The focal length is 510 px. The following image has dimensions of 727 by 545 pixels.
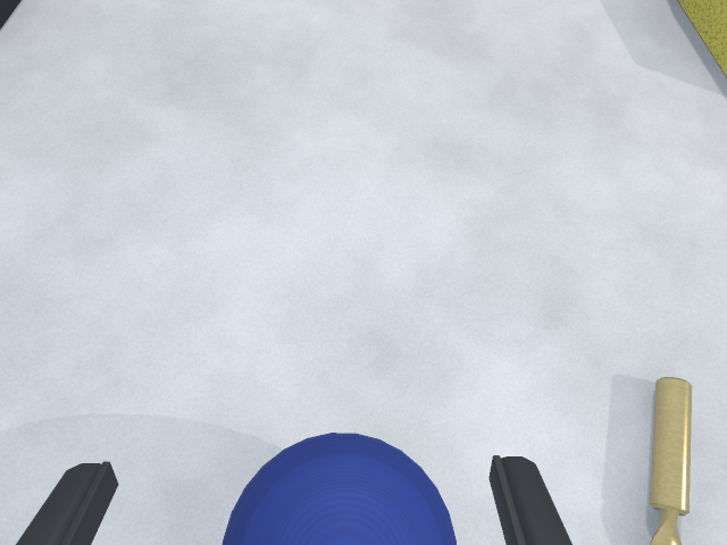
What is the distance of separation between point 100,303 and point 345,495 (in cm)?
11.5

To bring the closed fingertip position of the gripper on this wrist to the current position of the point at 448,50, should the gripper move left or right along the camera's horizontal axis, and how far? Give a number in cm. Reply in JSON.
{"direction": "right", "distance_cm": 4.9}

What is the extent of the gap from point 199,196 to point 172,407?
0.255ft

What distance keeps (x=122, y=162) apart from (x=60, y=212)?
29mm

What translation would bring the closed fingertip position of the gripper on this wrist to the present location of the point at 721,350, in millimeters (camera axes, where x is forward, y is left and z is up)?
(97, -139, 6)

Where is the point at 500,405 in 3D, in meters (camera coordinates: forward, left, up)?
(0.171, -0.046, -0.044)

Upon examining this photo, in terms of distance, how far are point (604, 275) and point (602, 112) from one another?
3.12 inches

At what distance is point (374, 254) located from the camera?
19.0 centimetres

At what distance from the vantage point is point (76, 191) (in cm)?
19.2

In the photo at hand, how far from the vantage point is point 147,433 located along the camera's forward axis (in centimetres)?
16.0

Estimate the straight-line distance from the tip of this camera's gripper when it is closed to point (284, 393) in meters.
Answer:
0.081

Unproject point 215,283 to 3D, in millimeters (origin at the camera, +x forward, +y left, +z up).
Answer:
(181, 52, -4)

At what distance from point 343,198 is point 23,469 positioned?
0.447ft

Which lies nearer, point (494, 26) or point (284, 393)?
point (284, 393)

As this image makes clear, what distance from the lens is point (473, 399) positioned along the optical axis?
0.171 meters

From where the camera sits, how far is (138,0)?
9.15 inches

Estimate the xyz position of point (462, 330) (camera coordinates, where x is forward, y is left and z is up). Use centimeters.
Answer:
(18.1, -3.5, -2.1)

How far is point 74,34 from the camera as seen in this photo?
8.73 inches

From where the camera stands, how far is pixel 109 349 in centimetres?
16.9

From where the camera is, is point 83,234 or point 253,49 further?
point 253,49

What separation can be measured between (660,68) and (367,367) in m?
0.198

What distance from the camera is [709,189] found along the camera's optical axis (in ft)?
0.699

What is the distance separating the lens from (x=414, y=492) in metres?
0.114
